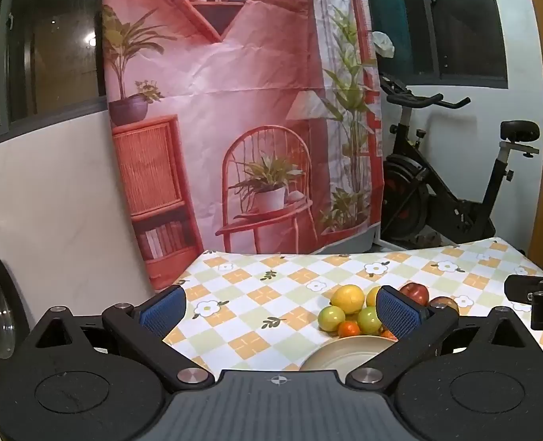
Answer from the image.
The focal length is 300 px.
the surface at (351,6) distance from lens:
112.8 centimetres
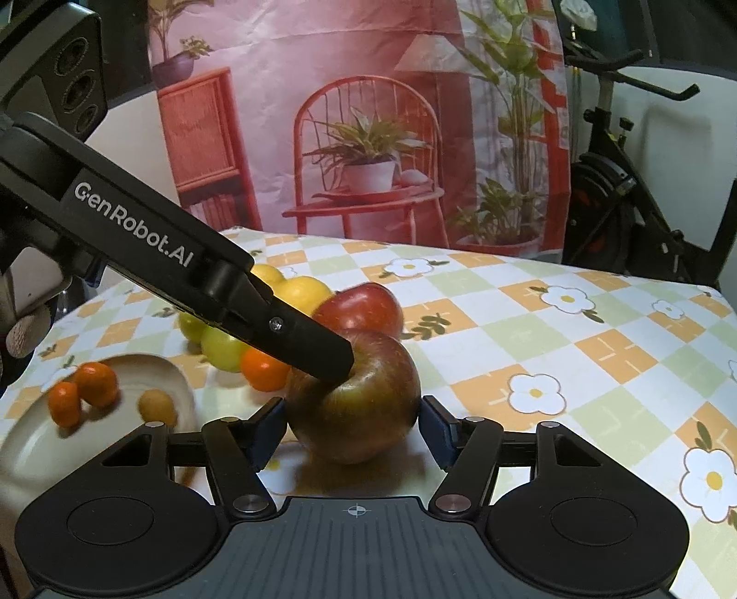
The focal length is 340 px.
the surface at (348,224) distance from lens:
93.5 centimetres
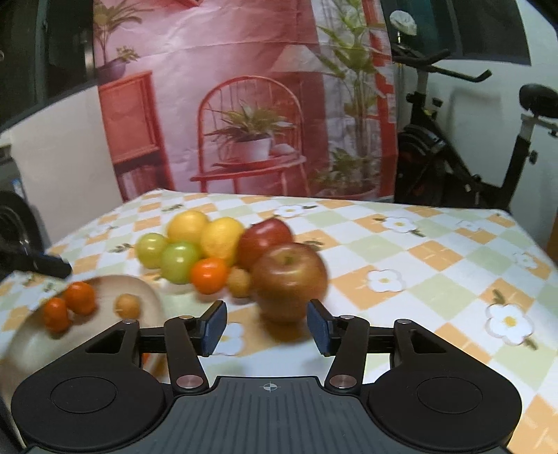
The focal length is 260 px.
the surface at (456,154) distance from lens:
86.7 centimetres
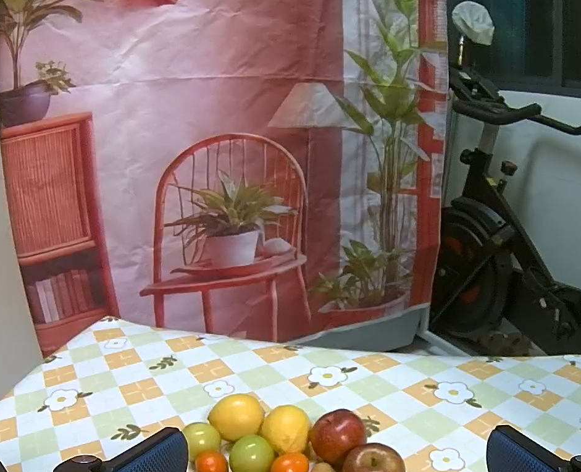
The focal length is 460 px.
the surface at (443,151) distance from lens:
141.9 centimetres
